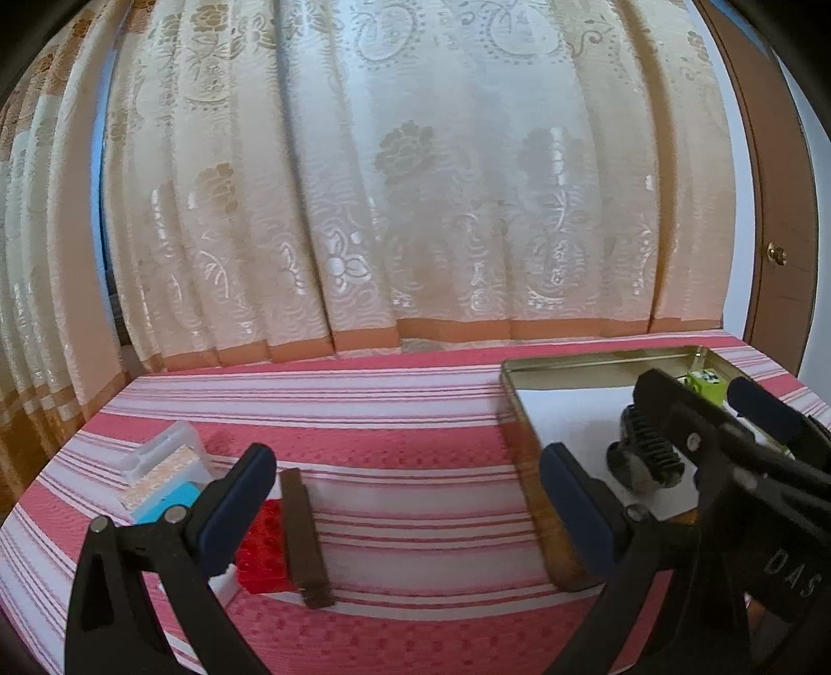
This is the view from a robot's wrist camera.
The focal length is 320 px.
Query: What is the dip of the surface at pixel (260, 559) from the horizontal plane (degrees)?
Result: 3°
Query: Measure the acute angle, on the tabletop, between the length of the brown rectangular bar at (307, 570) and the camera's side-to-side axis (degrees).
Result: 67°
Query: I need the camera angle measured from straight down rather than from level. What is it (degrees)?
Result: 69°
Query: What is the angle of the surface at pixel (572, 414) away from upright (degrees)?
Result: 84°
